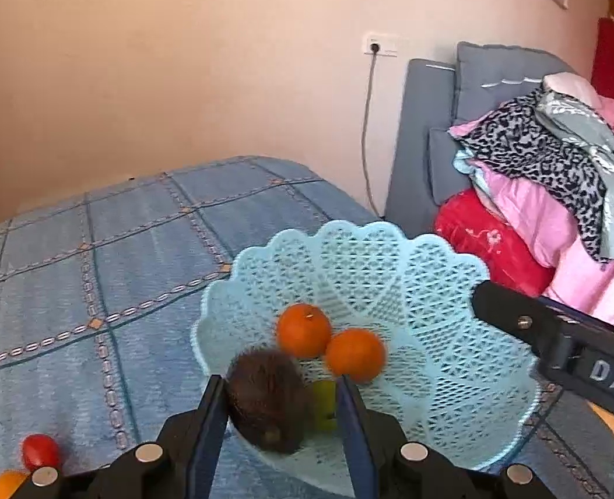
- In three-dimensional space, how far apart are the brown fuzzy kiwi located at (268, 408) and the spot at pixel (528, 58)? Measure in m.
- about 1.977 m
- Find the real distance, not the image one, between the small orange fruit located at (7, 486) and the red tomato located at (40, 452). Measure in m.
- about 0.034 m
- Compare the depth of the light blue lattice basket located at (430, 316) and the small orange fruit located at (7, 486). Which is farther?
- the light blue lattice basket
